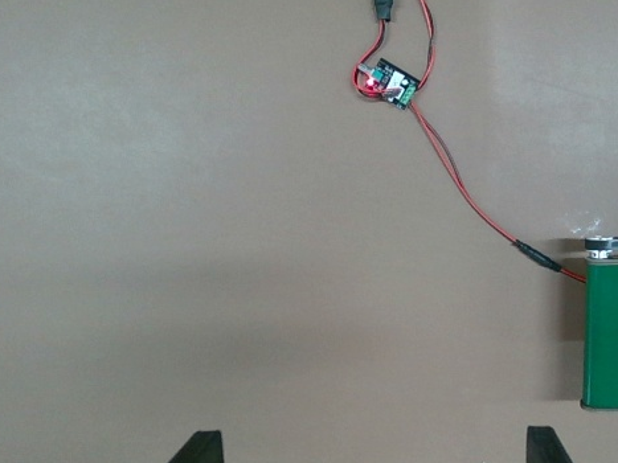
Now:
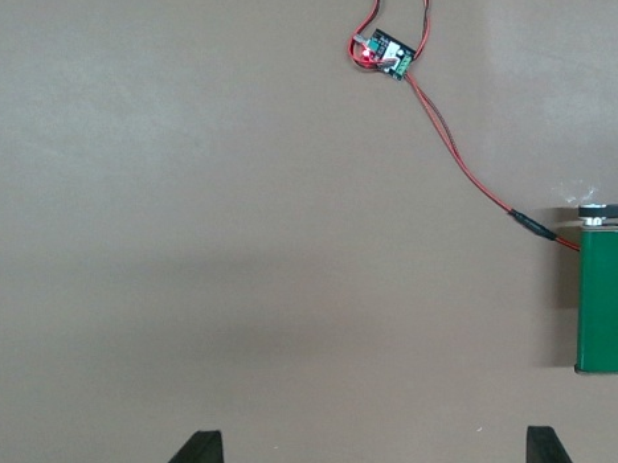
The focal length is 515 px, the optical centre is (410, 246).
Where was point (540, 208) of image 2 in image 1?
[545, 239]
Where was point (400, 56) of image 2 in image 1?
[404, 85]
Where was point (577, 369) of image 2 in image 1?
[583, 404]
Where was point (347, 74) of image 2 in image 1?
[350, 103]
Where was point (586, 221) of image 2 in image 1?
[593, 254]
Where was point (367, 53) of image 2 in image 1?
[371, 82]
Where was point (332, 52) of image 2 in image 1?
[336, 81]
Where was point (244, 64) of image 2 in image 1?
[247, 92]
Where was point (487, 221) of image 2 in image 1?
[491, 252]
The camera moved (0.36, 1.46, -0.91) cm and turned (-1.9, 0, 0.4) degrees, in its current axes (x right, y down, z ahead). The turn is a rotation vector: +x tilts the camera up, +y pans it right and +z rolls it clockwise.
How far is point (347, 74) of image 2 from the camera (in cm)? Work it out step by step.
Match in image 1: (350, 103)
Lens distortion: small
With the camera's turn undone = (350, 103) rotated by (1.9, 0, -0.4) degrees = (348, 85)
Shift in y = 85 - 74 = 11 px
Pixels from centre = 85 - 246 = -161 px
Depth = (focal length * move down - pixels from centre * move ahead) / shift = (515 * 1.46 - (-161) * (-0.91)) / 11 = (751.9 - 146.51) / 11 = 605.39 / 11 = 55.0 cm
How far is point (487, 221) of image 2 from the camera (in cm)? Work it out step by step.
Match in image 1: (491, 252)
Lens distortion: small
With the camera's turn undone = (491, 252) rotated by (1.9, 0, -0.4) degrees = (491, 234)
Shift in y = 234 - 221 = 13 px
Pixels from centre = 234 - 246 = -12 px
Depth = (focal length * move down - pixels from centre * move ahead) / shift = (515 * 1.46 - (-12) * (-0.91)) / 13 = (751.9 - 10.92) / 13 = 740.98 / 13 = 57.0 cm
